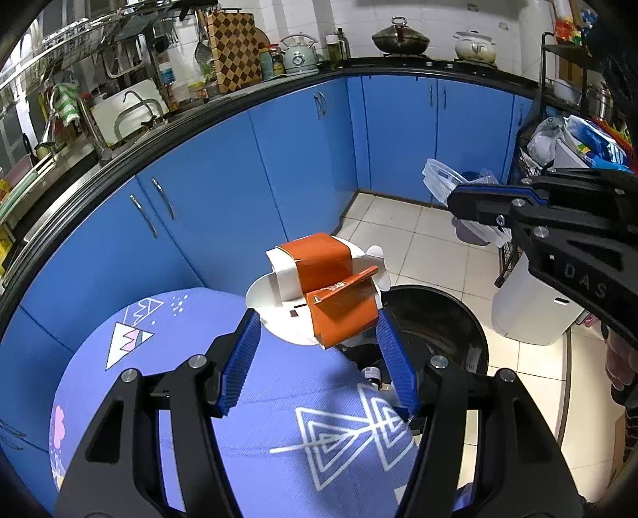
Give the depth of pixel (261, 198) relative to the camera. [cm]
75.3 centimetres
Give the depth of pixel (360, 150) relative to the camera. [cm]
128.1 centimetres
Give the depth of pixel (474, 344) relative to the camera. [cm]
28.8 centimetres
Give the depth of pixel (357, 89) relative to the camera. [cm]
102.2 centimetres
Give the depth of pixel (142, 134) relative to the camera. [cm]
65.6 centimetres
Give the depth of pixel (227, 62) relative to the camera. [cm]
79.7 centimetres
